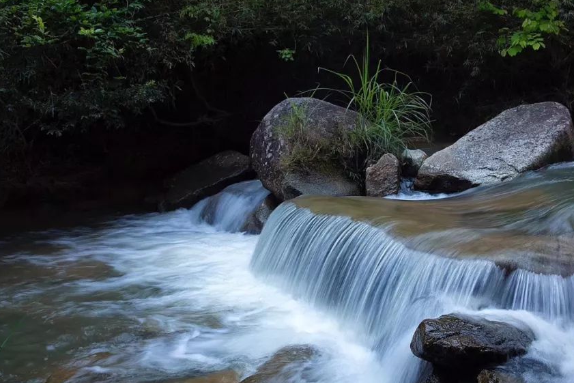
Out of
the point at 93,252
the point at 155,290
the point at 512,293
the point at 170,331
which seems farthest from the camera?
the point at 93,252

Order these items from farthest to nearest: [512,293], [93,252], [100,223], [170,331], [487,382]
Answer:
[100,223]
[93,252]
[170,331]
[512,293]
[487,382]

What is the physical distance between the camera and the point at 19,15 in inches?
293

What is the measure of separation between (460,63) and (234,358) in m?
6.11

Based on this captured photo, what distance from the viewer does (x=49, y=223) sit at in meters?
8.10

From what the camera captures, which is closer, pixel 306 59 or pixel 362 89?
pixel 362 89

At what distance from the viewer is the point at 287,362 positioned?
4110 mm

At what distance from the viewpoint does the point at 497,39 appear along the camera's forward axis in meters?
8.30

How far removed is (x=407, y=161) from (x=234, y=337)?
3220 millimetres

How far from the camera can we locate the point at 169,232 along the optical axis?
7.62 m

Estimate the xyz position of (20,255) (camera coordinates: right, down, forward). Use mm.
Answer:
(-2690, 650, 6701)

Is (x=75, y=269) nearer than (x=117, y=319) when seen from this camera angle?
No

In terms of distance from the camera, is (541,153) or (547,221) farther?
(541,153)

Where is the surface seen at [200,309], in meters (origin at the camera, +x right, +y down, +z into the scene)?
(-0.68, 0.92, 5.10)

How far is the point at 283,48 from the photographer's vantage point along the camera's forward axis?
864 cm

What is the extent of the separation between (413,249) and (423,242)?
0.31 ft

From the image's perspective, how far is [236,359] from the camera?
420cm

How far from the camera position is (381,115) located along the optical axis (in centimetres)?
704

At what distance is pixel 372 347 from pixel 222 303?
1.50 meters

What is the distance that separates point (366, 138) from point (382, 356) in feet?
11.1

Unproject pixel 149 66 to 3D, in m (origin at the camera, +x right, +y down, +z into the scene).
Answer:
(-1.63, -1.49, 7.82)

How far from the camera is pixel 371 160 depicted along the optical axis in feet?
22.7

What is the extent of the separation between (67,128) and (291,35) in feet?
10.1
